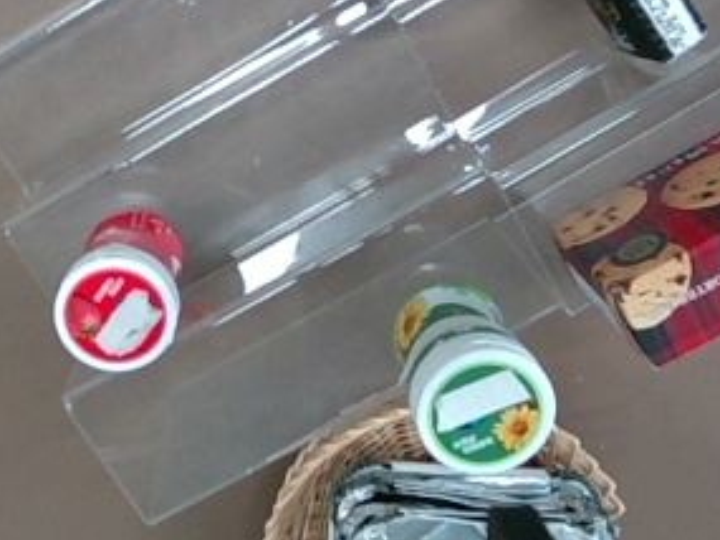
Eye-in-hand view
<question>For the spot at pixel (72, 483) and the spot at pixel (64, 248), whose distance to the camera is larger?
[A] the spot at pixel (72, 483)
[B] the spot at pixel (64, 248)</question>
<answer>A</answer>
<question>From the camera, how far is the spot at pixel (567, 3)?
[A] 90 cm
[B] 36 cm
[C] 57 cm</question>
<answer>C</answer>
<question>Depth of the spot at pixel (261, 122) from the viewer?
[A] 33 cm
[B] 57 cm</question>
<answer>B</answer>
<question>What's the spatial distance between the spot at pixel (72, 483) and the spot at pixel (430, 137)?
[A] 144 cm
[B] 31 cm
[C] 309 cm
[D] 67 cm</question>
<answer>B</answer>
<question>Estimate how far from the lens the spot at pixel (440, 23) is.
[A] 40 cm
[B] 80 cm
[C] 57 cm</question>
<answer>C</answer>
